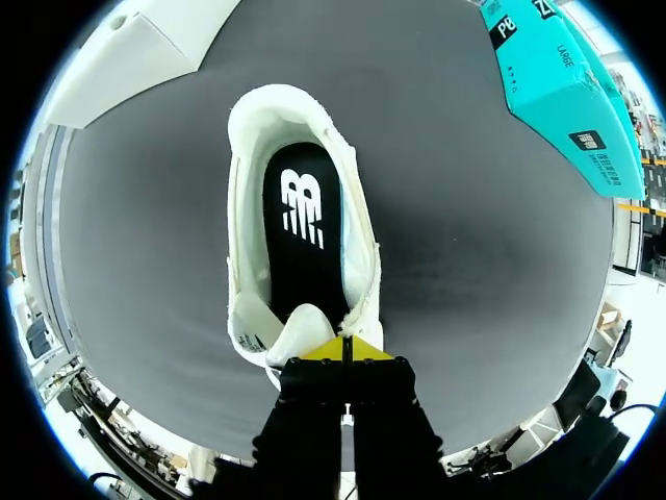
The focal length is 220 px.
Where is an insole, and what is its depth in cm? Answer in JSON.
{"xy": [302, 182], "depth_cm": 14.7}
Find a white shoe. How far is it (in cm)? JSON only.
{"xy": [304, 247], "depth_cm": 16.0}
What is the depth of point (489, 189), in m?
0.203
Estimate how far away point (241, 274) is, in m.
0.121
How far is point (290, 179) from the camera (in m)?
0.146
